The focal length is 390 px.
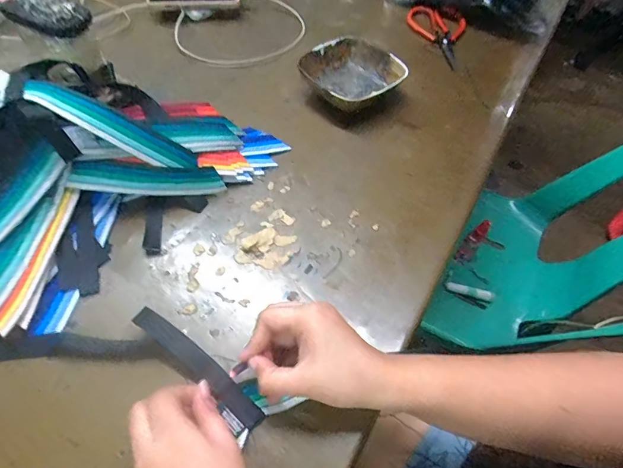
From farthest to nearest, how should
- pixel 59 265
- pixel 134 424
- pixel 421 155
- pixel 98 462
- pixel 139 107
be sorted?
pixel 421 155
pixel 139 107
pixel 59 265
pixel 98 462
pixel 134 424

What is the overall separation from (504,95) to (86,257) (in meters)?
0.645

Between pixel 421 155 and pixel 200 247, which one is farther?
pixel 421 155

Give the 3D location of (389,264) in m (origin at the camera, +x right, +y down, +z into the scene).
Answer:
(0.081, 0.032, 0.403)

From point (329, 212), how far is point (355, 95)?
213 millimetres

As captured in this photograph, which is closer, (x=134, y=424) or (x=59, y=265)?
(x=134, y=424)

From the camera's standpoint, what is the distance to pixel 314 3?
2.724 feet

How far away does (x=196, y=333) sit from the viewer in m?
0.352

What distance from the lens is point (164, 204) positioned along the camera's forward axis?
43.6 cm

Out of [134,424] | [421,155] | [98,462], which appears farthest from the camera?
[421,155]

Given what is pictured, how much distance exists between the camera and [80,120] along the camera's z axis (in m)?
0.362

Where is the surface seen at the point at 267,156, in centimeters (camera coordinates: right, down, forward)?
(-5.4, -9.5, 48.0)

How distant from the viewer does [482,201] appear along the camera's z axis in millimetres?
846

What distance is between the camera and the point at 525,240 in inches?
31.50

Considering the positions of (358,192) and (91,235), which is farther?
(358,192)

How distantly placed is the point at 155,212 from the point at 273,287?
6.35 inches

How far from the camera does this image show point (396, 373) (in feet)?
0.940

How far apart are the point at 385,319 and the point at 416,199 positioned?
0.157 m

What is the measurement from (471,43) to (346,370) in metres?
0.617

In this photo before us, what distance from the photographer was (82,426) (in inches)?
12.25

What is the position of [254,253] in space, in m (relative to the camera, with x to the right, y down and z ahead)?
(-0.059, 0.020, 0.404)

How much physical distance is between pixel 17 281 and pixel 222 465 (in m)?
0.255

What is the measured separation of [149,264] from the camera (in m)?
0.392
